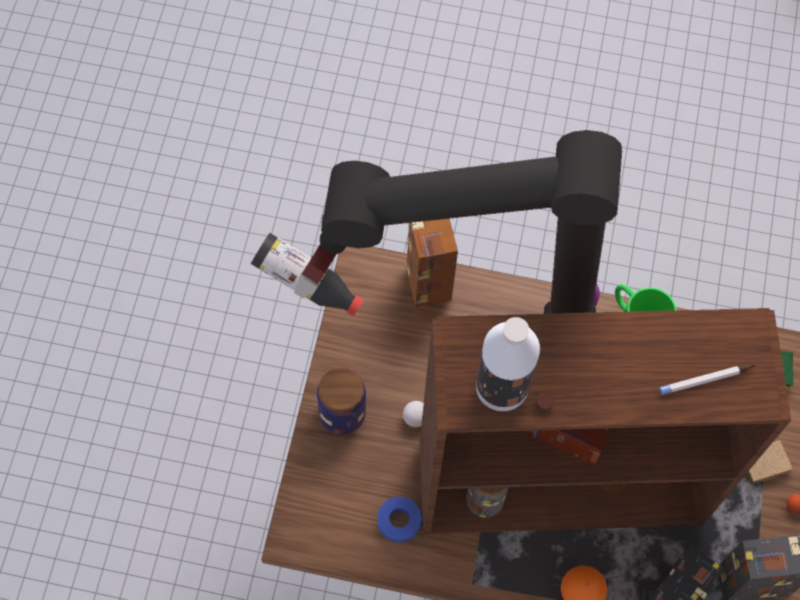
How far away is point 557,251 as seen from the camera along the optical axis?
6.331 feet

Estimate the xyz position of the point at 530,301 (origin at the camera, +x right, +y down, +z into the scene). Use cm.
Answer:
(22.3, 0.3, 242.7)

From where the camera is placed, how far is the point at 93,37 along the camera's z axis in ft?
11.849

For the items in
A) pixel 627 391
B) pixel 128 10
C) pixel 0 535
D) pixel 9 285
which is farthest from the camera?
pixel 128 10

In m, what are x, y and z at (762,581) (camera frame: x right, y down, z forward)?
(0.534, 0.415, 2.093)

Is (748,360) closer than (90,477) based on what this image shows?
Yes

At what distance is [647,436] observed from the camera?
6.738 feet

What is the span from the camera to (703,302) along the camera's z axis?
10.989 feet

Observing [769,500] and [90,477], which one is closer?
[769,500]

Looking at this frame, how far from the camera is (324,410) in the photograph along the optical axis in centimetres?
224.2

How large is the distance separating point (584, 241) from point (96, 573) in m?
1.644

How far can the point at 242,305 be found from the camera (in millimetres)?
3323

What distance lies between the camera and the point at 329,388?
223.3 centimetres

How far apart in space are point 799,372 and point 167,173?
169.3cm

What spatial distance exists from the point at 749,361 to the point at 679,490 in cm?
51.0

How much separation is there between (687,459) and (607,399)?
29.8 centimetres

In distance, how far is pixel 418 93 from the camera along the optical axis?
11.694ft
